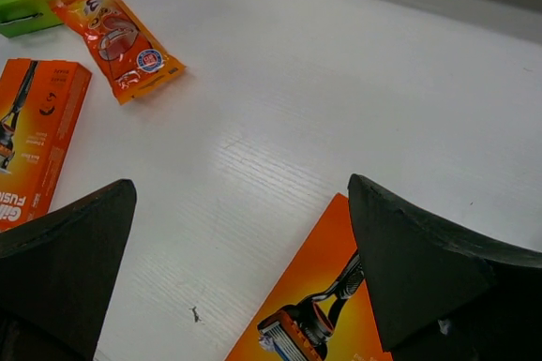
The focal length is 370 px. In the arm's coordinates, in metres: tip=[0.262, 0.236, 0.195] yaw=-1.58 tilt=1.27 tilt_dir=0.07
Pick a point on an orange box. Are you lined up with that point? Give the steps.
Orange box: at (8, 180)
Going straight down, the gripper lands at: (300, 237)
Offset right in the picture ~ -0.280 m
Offset up in the picture ~ 0.060 m
Picture right, in the arm's axes = (cos(yaw), sin(yaw)) = (cos(-1.58), sin(-1.58)) = (-0.009, -1.000)
Picture up, in the arm's axes = (-sin(yaw), cos(yaw)) = (1.000, -0.009)
Move = offset right * picture right + offset up * picture up = -0.280 * (-0.009, -1.000) + 0.060 * (1.000, -0.009) = (0.063, 0.279) m
New position = tip + move = (0.262, 0.236) + (0.063, 0.279) = (0.325, 0.515) m
Length of the move = sqrt(0.063**2 + 0.279**2) = 0.286 m
Lined up (within 0.02 m)? 0.286 >= 0.02, so no
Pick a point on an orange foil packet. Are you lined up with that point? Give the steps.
Orange foil packet: at (135, 63)
Going straight down, the gripper lands at: (300, 237)
Offset right in the picture ~ -0.151 m
Offset up in the picture ~ 0.170 m
Picture right, in the arm's axes = (cos(yaw), sin(yaw)) = (cos(-1.58), sin(-1.58)) = (-0.009, -1.000)
Picture up, in the arm's axes = (-sin(yaw), cos(yaw)) = (1.000, -0.009)
Move = offset right * picture right + offset up * picture up = -0.151 * (-0.009, -1.000) + 0.170 * (1.000, -0.009) = (0.171, 0.149) m
New position = tip + move = (0.262, 0.236) + (0.171, 0.149) = (0.433, 0.385) m
Length of the move = sqrt(0.171**2 + 0.149**2) = 0.227 m
Lined up (within 0.02 m)? 0.227 >= 0.02, so no
